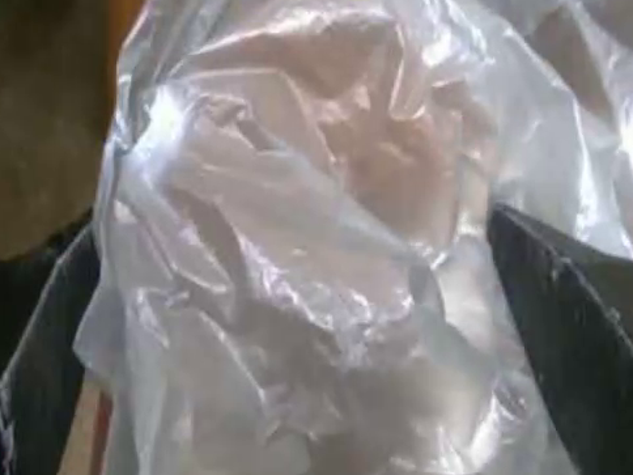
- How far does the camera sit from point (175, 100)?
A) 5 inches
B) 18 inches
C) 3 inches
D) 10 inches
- A) 5 inches
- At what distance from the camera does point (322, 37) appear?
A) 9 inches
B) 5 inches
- B) 5 inches
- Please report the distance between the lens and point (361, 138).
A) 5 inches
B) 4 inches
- A) 5 inches
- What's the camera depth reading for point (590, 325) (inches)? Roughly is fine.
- 4 inches
